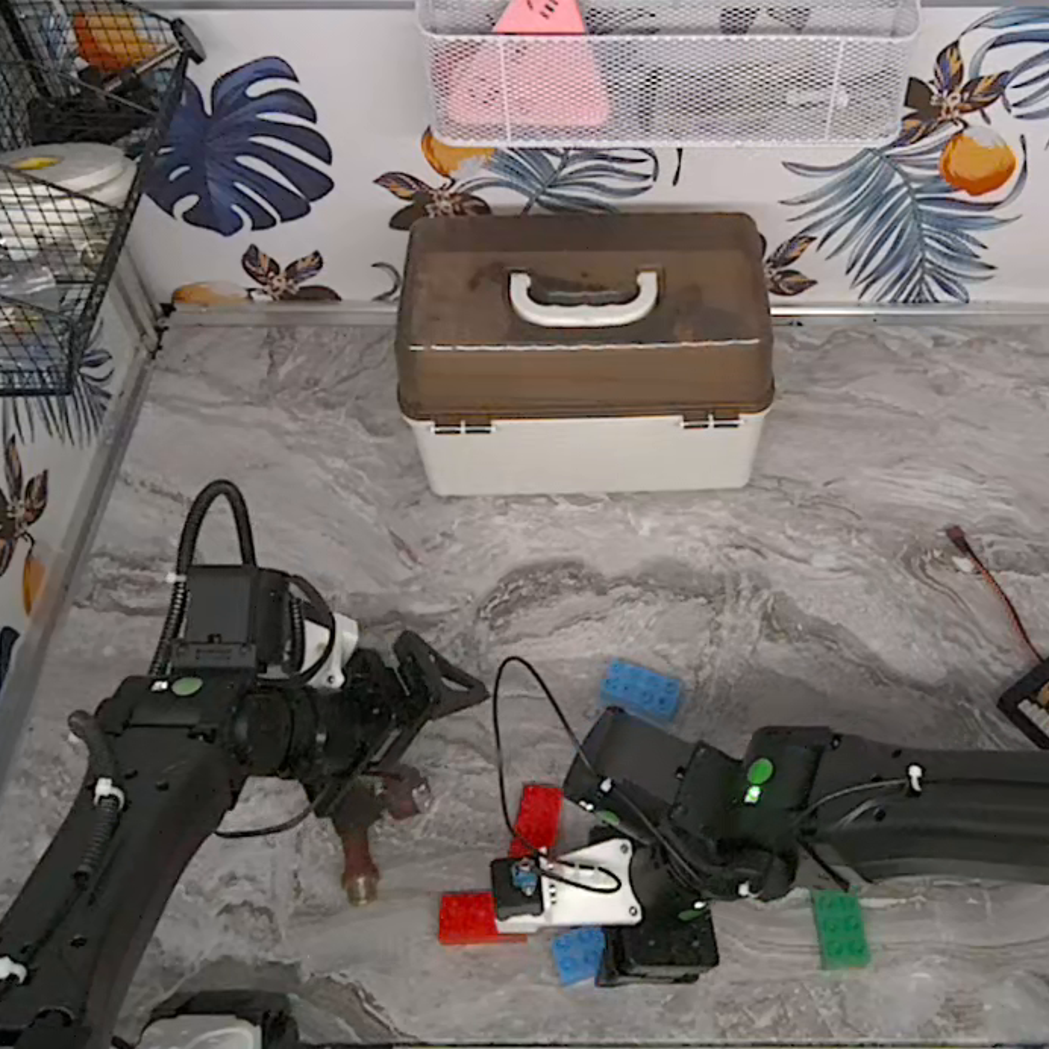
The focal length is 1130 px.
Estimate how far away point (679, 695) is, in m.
0.945
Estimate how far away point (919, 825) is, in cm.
53.7
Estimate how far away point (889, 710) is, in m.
0.945
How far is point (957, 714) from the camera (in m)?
0.947
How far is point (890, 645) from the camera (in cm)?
98.7
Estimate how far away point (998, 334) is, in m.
1.231
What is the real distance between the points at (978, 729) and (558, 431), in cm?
43.0
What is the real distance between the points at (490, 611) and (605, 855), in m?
0.322
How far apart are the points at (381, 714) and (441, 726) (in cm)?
21.2
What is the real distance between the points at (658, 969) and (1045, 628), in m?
0.486
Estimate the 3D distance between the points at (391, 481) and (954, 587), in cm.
53.9
